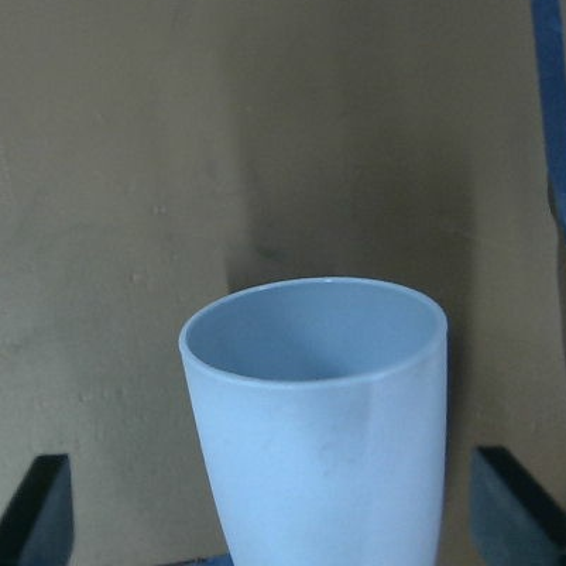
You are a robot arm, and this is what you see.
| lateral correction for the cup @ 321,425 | right |
